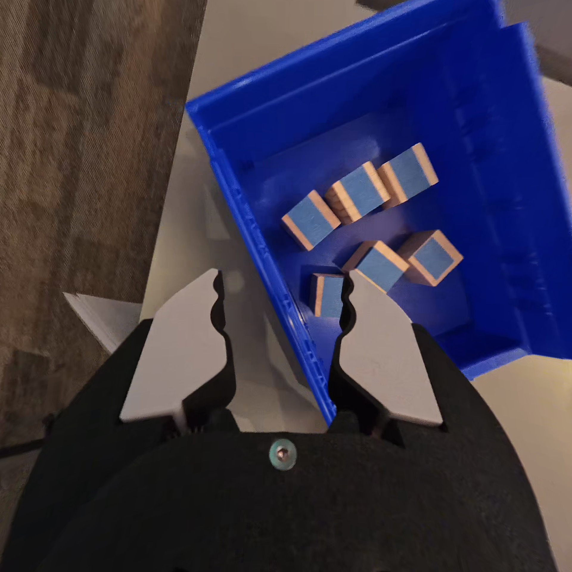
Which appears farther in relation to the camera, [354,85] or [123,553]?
[354,85]

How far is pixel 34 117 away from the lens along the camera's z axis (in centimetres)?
87.0

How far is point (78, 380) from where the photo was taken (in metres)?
0.998

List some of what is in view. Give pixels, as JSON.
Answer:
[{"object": "blue bin", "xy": [266, 256]}]

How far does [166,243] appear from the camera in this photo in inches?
9.85

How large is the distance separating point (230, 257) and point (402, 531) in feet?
0.788

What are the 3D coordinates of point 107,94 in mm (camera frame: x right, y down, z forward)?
(-651, -695, 873)

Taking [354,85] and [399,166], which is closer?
[354,85]

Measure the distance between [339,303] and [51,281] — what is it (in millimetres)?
1209

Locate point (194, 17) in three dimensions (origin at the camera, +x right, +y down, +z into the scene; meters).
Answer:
(-0.325, -0.957, 0.855)

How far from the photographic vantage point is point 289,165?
245mm

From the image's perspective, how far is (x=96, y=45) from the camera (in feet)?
2.797

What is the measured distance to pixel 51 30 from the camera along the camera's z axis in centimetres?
84.0

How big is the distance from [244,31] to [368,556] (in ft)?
1.140

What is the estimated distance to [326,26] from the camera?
23.2 centimetres

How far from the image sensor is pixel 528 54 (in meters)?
0.151

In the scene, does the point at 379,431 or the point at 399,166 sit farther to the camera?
the point at 399,166

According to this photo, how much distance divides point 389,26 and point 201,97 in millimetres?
125
